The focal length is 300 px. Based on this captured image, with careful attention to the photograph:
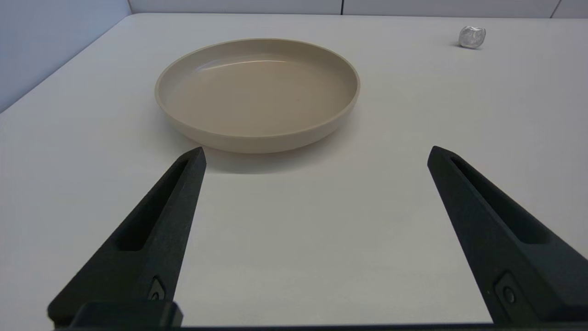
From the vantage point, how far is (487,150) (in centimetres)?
28.1

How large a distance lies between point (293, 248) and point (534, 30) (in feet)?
2.05

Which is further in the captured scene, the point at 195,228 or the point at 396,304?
the point at 195,228

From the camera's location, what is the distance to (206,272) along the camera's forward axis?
0.618ft

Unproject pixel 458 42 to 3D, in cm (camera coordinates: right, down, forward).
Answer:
(26.2, -20.9, 48.3)

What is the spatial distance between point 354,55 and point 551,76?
26.5cm

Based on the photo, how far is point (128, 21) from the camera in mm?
541

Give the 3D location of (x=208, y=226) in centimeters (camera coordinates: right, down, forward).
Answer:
(-6.5, 4.1, 21.4)

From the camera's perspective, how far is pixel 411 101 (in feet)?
1.13

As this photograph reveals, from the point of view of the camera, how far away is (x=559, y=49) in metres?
0.47

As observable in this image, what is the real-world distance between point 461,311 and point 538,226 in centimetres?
12.2

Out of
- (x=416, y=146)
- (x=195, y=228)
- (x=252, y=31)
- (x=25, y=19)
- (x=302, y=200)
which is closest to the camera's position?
(x=195, y=228)

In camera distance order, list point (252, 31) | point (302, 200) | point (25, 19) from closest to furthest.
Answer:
point (302, 200)
point (25, 19)
point (252, 31)

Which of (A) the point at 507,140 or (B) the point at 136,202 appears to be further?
(A) the point at 507,140

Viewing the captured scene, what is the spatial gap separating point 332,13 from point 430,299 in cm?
55.3

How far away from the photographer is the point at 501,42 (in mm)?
485

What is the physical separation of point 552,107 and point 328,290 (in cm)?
34.9

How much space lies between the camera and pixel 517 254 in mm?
71

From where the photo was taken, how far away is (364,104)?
339 mm

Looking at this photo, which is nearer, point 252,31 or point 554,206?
point 554,206

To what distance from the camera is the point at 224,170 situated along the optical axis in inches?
10.12

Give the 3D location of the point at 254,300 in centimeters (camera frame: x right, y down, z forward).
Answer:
(-2.6, 7.8, 17.6)

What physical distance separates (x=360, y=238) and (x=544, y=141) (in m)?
0.23
